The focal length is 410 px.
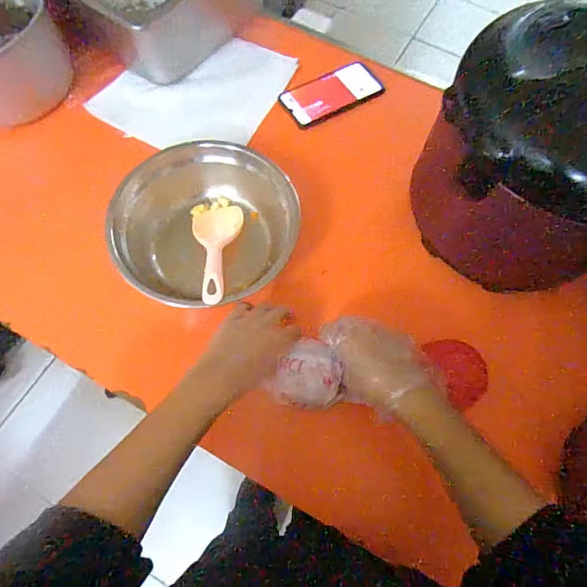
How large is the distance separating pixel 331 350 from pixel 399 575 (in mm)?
217

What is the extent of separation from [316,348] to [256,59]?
0.505m

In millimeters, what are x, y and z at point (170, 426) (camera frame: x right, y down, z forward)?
(-112, 121, 373)

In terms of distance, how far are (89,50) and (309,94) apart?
35.0 cm

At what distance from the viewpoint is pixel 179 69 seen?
0.651m

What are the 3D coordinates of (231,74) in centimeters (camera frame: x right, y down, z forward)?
(-10.2, -36.3, 68.1)

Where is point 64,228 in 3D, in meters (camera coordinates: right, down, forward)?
(-0.390, -0.111, 0.700)

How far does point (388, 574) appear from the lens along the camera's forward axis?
1.154ft

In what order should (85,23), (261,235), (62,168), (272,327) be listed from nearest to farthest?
1. (272,327)
2. (261,235)
3. (85,23)
4. (62,168)

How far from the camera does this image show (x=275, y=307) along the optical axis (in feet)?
1.588

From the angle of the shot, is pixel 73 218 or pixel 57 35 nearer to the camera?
pixel 57 35

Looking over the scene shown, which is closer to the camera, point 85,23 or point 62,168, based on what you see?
point 85,23

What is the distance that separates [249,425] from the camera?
457 mm

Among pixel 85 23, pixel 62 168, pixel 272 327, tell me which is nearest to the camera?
pixel 272 327

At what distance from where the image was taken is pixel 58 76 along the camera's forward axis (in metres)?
0.637

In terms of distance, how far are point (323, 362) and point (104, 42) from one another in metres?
0.600

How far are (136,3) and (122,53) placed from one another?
0.172 m

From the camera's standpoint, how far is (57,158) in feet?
2.209

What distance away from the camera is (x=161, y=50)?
629 millimetres

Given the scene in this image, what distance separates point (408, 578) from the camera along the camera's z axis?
348 millimetres

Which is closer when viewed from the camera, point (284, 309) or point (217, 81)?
point (284, 309)

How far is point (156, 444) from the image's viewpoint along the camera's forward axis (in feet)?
1.173

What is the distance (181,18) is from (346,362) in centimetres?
56.7
